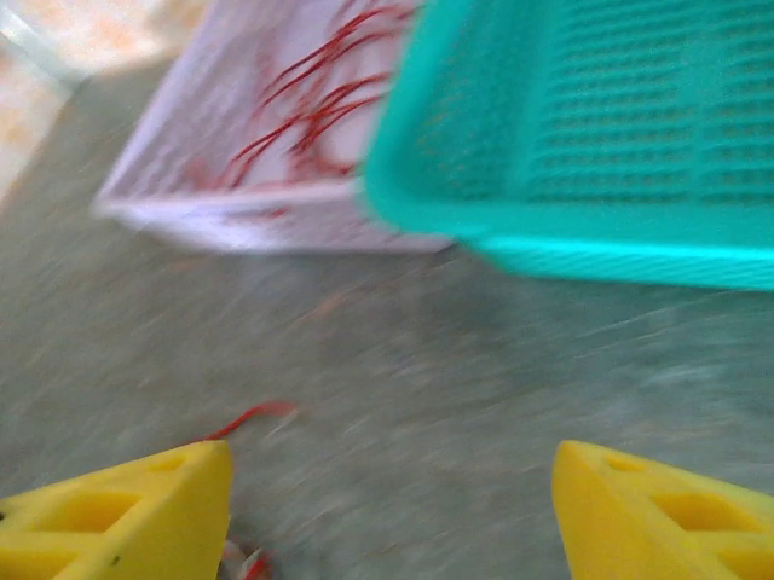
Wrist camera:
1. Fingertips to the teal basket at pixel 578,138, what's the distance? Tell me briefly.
Estimated at 0.257 m.
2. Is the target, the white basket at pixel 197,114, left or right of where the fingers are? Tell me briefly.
My answer: left.
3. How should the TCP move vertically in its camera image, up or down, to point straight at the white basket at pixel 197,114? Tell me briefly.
The gripper should go up.
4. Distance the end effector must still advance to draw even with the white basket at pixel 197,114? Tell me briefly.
Still 0.356 m.
